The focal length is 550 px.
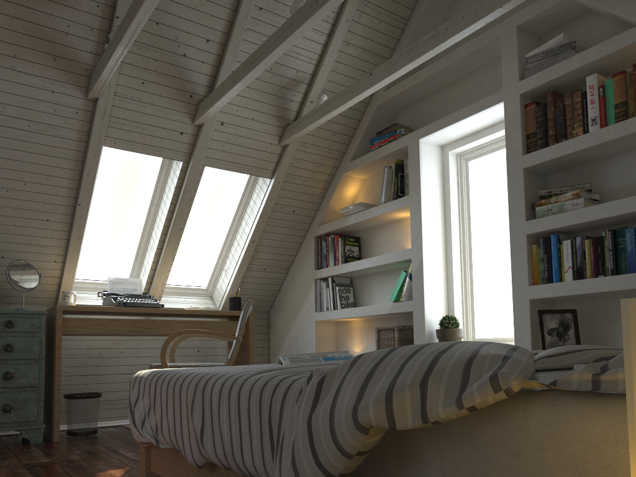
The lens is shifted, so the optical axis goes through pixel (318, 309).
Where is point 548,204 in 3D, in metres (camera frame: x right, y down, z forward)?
(1.10, -0.51, 2.62)

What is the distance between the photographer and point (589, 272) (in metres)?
2.45

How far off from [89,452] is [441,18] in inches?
129

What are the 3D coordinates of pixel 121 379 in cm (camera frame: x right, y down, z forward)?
(-143, 51, 396)

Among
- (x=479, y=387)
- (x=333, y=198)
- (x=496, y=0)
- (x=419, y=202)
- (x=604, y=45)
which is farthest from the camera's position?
(x=333, y=198)

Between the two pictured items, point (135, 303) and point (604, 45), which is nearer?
point (604, 45)

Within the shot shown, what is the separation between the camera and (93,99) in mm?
2947

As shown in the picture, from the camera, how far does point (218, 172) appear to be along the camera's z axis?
3.88 m

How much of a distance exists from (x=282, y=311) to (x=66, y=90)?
7.48 ft

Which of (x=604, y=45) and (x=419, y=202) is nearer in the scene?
(x=604, y=45)

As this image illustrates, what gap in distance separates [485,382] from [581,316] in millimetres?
2319

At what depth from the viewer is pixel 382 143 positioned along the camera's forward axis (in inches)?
141

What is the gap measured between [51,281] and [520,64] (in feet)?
10.2

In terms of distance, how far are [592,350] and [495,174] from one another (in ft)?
7.12

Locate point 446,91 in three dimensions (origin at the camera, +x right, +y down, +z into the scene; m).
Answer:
(0.80, -1.36, 3.41)

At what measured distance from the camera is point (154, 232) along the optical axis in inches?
150

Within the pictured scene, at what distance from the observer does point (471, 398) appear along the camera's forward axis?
1.98ft

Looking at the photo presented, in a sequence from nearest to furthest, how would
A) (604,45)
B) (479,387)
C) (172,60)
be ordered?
1. (479,387)
2. (604,45)
3. (172,60)

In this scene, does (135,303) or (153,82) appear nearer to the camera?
(153,82)

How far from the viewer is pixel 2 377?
304 cm

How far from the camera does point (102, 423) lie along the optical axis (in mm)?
3850

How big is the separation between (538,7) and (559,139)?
0.67 metres

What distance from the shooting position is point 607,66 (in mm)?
2483
